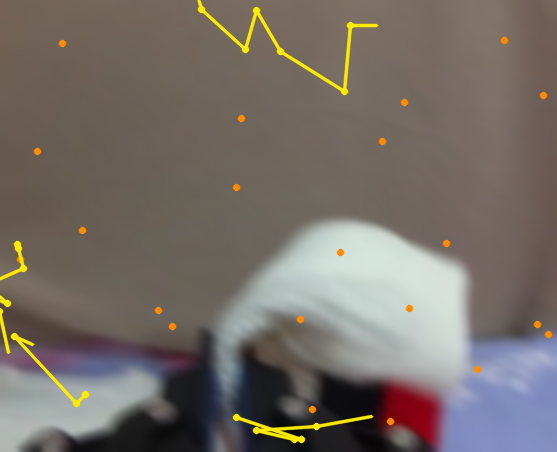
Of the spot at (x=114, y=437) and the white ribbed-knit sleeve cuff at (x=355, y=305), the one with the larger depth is the white ribbed-knit sleeve cuff at (x=355, y=305).
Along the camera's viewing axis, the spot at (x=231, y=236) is 0.250 metres out.
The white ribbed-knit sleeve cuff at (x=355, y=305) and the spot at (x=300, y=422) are 0.043 metres apart.
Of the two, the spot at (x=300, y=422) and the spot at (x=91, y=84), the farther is the spot at (x=91, y=84).
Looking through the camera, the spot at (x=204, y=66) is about 0.197 metres away.
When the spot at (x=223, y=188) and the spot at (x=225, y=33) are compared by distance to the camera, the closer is the spot at (x=225, y=33).
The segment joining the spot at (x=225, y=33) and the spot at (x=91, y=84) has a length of 0.091 metres.
